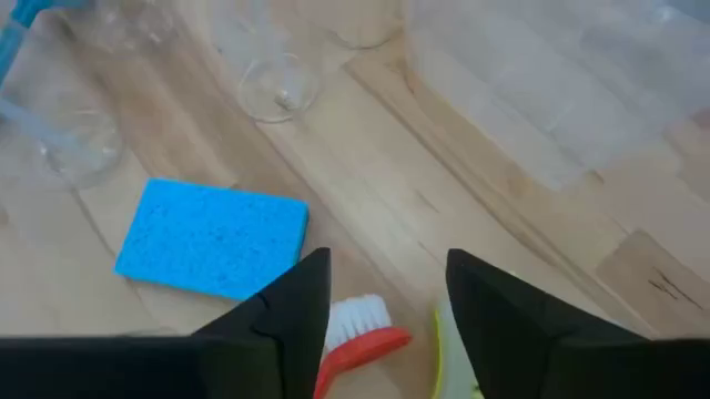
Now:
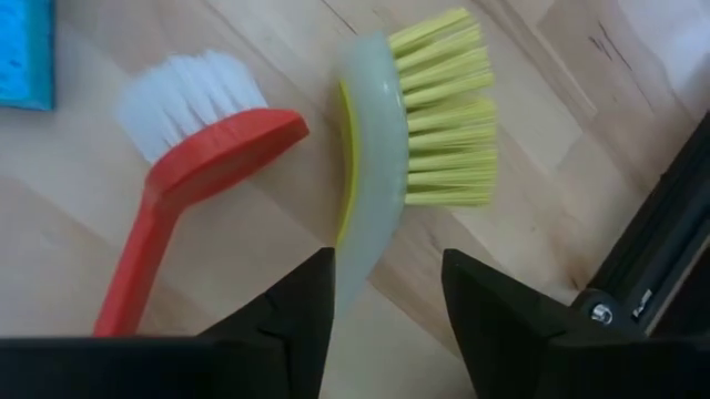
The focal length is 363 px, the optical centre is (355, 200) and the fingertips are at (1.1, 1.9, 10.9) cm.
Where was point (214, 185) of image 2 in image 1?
[354, 364]
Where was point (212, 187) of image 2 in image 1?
[353, 365]
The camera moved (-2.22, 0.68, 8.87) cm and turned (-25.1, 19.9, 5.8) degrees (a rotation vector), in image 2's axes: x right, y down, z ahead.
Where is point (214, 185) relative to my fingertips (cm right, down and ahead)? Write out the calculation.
Same point in image 1: (354, 364)
Lens distortion: small
Without the rotation = (354, 364) rotated by (25.1, -19.9, -5.8) degrees = (235, 203)
Disparity in x = 235 - 214 = 21 px
Pixels from centre = 235 - 355 = -120 px
Depth = (focal length * move right - pixels from centre * move ahead) / disparity = (363 * (-2.22) - (-120) * 8.87) / 21 = (-805.86 - (-1064.4)) / 21 = 258.54 / 21 = 12.3 cm
Right of the camera = (x - centre x) * depth / focal length = (214 - 355) * 12.3 / 363 = -4.8 cm
Down from the camera = (y - centre y) * depth / focal length = (185 - 200) * 12.3 / 363 = -0.5 cm
Offset = (right, down, depth) - fingertips = (-4.8, -0.5, 12.3) - (1.1, 1.9, 10.9) = (-5.9, -2.4, 1.4) cm
Is that point where the fingertips would close? no
